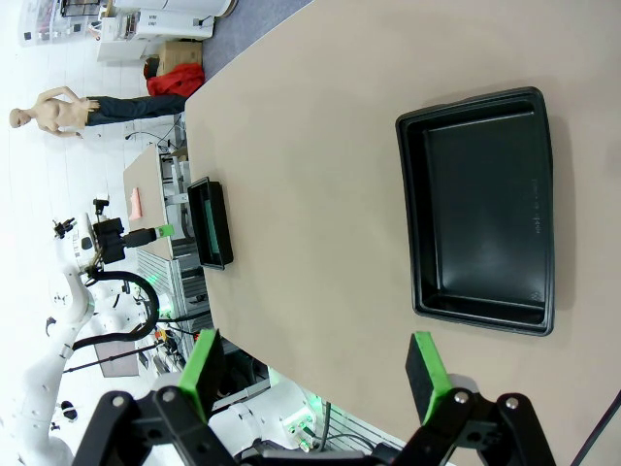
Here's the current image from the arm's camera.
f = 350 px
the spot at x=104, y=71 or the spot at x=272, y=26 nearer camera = spot at x=272, y=26
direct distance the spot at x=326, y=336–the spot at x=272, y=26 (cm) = 192.8
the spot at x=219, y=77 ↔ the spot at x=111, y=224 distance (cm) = 37.2
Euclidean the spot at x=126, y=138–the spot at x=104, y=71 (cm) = 74.4
